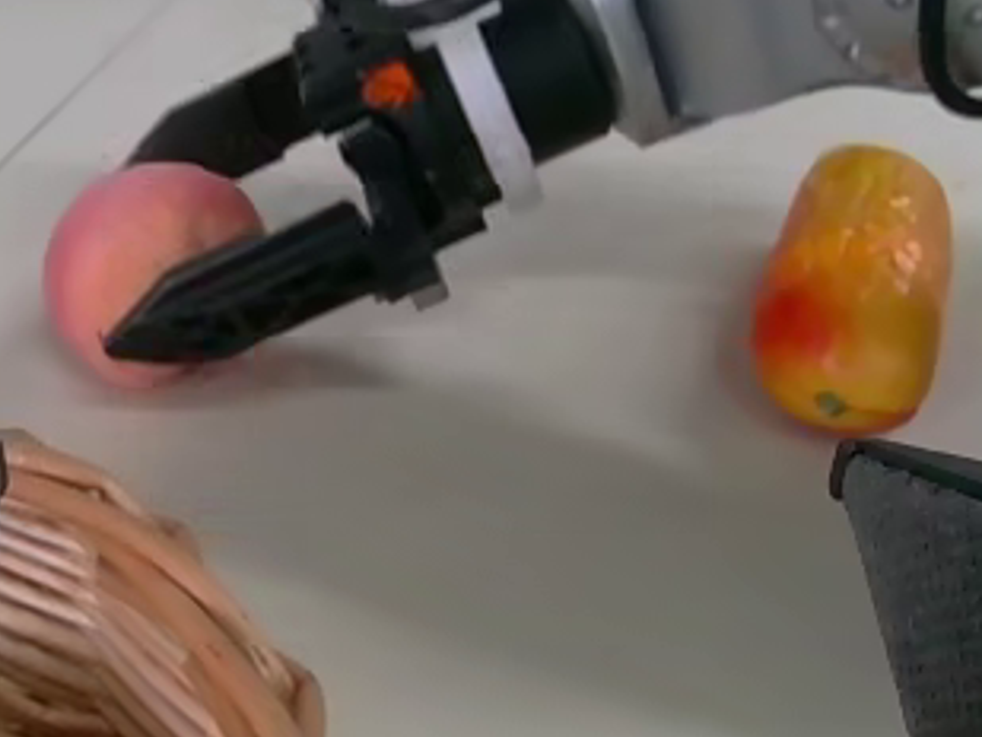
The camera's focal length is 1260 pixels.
Which way could the peach seen at (138, 220) slide in the image and risk hitting the orange-red fruit seen at (853, 293), right or left? Right.
With the camera looking straight north, which compass direction, east or west, leads from the peach seen at (138, 220) toward the orange-red fruit seen at (853, 293)? East.
